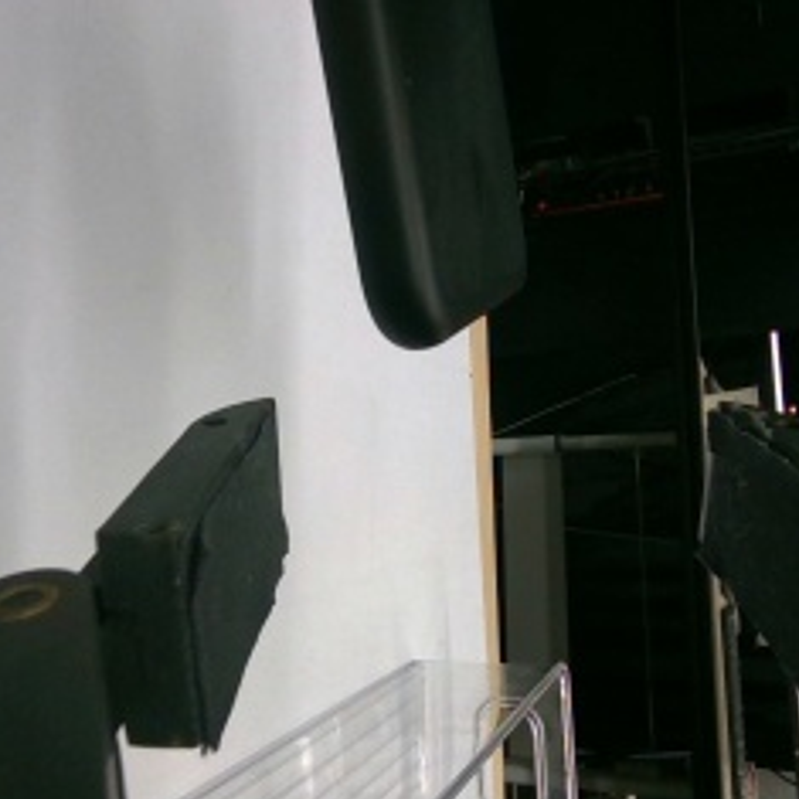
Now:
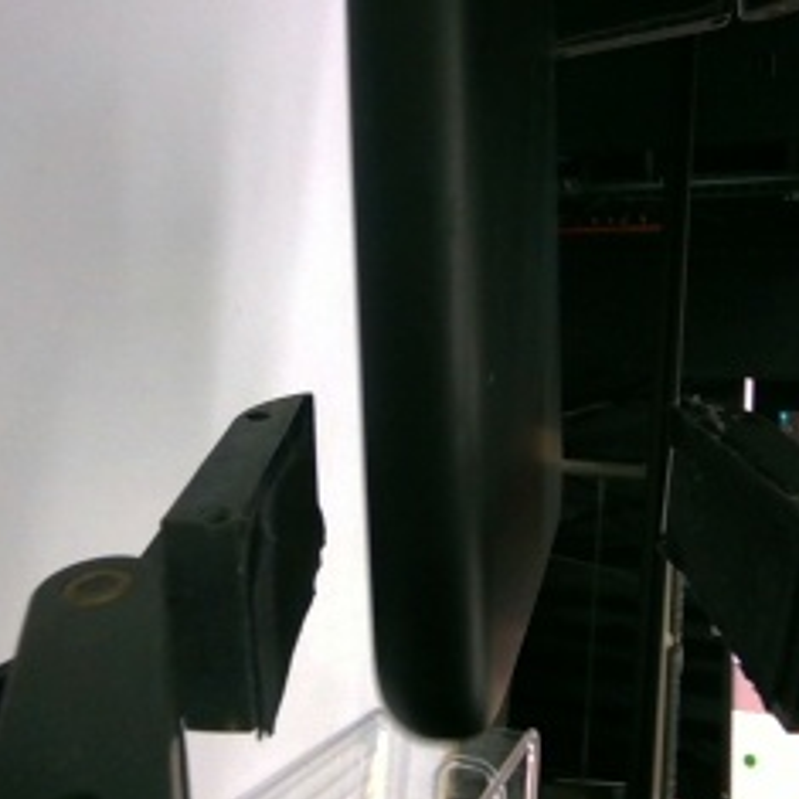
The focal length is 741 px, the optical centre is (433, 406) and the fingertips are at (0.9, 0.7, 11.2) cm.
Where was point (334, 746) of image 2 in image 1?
[375, 691]
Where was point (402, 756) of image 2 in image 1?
[445, 700]
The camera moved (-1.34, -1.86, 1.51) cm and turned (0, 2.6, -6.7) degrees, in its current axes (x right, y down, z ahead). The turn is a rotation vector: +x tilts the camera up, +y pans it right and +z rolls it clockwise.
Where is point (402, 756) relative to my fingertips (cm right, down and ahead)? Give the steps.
Same point in image 1: (445, 700)
Lens distortion: small
Corrected for the turn = (445, 700) rotated by (0, -2.6, 6.7) degrees = (377, 698)
Disparity in y = 698 − 756 = -58 px
Pixels from centre = 698 − 406 = 292 px
Depth = (focal length × move down − pixels from centre × move ahead) / disparity = (741 × (-1.86) − 292 × 1.51) / (-58) = (-1378.26 − 440.92) / (-58) = -1819.18 / (-58) = 31.4 cm
Right of the camera = (x − centre x) × depth / focal length = (402 − 433) × 31.4 / 741 = -1.3 cm
Down from the camera = (y − centre y) × depth / focal length = (756 − 406) × 31.4 / 741 = 14.8 cm
From the fingertips = (right, down, depth) − fingertips = (-1.3, 14.8, 31.4) − (0.9, 0.7, 11.2) = (-2.2, 14.1, 20.2) cm
Is that point where the fingertips would close? no
